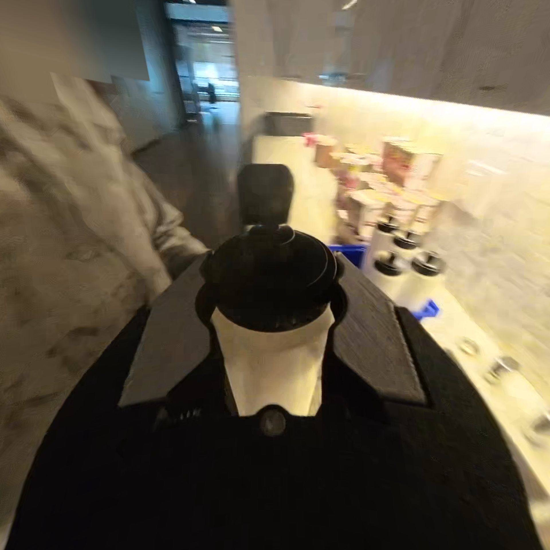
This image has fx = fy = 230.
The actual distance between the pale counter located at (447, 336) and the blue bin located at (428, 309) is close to 12.8 cm.
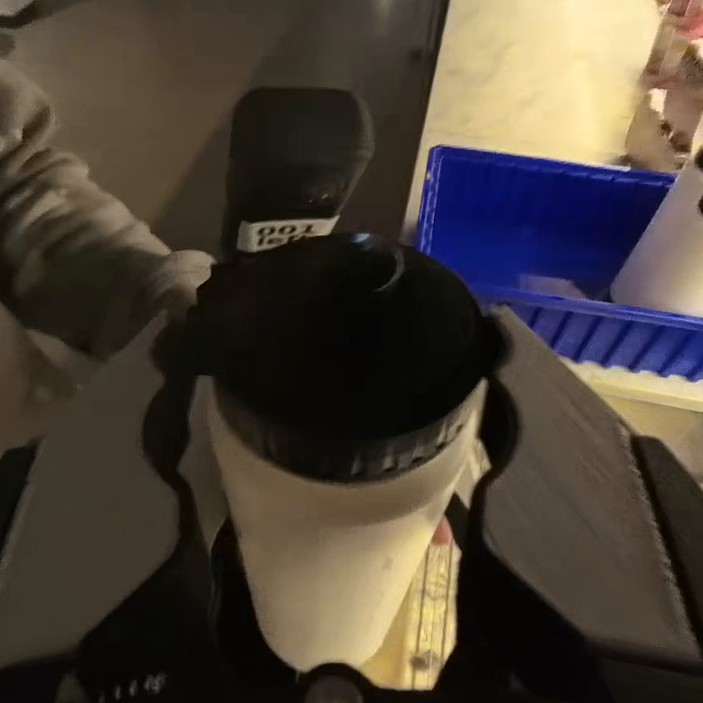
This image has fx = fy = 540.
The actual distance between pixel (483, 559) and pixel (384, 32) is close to 384.8 cm.
